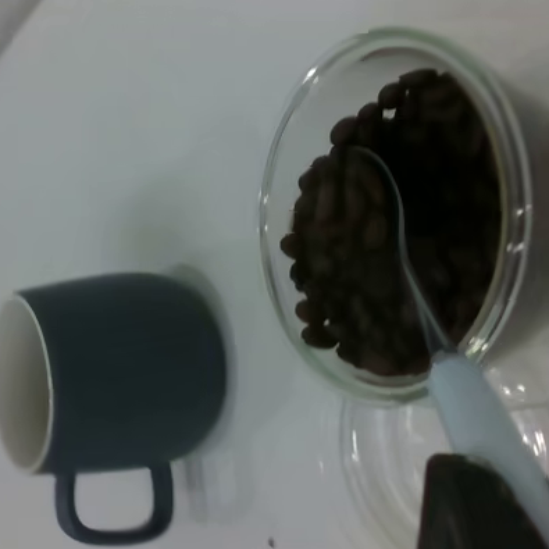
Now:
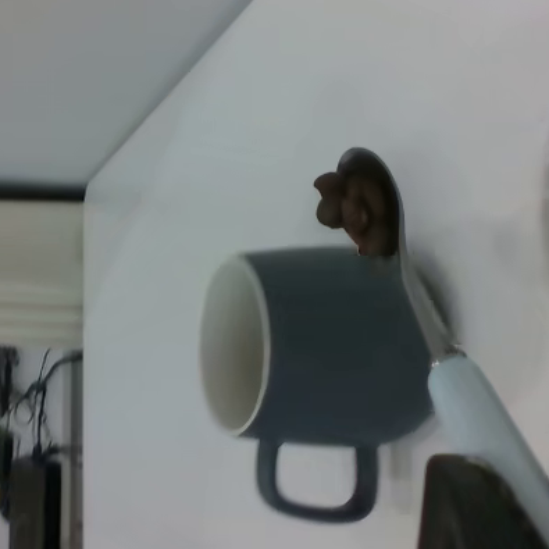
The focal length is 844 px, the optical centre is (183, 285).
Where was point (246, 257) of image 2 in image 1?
[23, 294]
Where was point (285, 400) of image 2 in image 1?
[73, 433]
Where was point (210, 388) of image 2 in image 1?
[4, 429]
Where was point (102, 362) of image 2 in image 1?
out of view
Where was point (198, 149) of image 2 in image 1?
out of view
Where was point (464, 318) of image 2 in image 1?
[233, 334]
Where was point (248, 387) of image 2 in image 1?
[41, 422]
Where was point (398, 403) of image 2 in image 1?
[181, 420]
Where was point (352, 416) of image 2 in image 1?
[139, 438]
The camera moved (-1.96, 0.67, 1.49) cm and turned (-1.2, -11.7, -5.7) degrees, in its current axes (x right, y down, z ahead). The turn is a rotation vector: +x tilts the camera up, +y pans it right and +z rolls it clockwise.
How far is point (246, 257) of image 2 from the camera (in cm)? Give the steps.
Match in image 1: (23, 294)
Lens distortion: small
With the camera's turn undone = (23, 294) rotated by (1.2, 11.7, 5.7) degrees = (198, 269)
Disparity in x = 198 - 246 = -48 px
Pixels from centre = 198 - 183 = 15 px
Depth = (focal length · move right - pixels from centre · move ahead) / disparity = (844 · (-1.96) - 15 · 1.49) / (-48) = (-1654.24 - 22.35) / (-48) = -1676.59 / (-48) = 34.9 cm
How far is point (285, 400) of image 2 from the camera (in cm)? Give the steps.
Match in image 1: (73, 433)
Lens distortion: small
With the camera's turn undone = (73, 433) rotated by (1.2, 11.7, 5.7) degrees = (233, 411)
Disparity in x = 233 - 285 = -52 px
Pixels from centre = 233 - 183 = 50 px
Depth = (focal length · move right - pixels from centre · move ahead) / disparity = (844 · (-1.96) - 50 · 1.49) / (-52) = (-1654.24 - 74.5) / (-52) = -1728.74 / (-52) = 33.2 cm
